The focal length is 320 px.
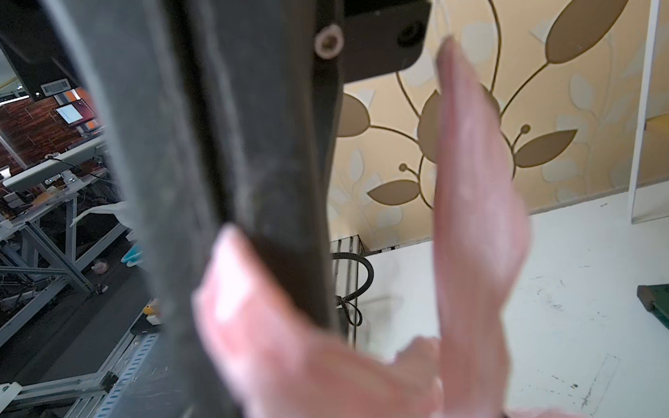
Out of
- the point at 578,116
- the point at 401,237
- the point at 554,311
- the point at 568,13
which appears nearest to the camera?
the point at 554,311

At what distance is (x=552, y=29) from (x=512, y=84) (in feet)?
0.297

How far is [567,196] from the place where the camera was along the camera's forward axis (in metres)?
0.656

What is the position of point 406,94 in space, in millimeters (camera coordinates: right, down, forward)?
(133, -197, 591)

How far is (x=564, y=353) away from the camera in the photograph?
1.265 ft

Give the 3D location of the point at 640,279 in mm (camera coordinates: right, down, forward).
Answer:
(414, 91, 425)

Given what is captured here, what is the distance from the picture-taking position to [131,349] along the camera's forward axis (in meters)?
0.690

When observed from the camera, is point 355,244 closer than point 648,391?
No

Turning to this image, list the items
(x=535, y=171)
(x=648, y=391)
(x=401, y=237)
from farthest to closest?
1. (x=401, y=237)
2. (x=535, y=171)
3. (x=648, y=391)

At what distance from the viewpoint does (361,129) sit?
630mm

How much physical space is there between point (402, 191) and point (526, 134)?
25.0 cm

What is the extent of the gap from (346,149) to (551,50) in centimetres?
38.0

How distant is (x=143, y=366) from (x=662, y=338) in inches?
32.55

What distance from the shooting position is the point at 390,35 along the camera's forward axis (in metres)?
0.086

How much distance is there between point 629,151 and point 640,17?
0.720 ft

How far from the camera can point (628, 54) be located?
1.741 ft

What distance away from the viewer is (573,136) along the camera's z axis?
0.599 m

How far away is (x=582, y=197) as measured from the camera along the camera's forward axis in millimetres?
652

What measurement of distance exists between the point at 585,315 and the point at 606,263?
0.102 metres

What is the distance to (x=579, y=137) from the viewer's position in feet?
1.962

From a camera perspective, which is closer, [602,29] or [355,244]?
[602,29]

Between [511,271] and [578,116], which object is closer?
[511,271]

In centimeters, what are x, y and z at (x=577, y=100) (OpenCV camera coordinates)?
(43.3, -18.1, 57.0)
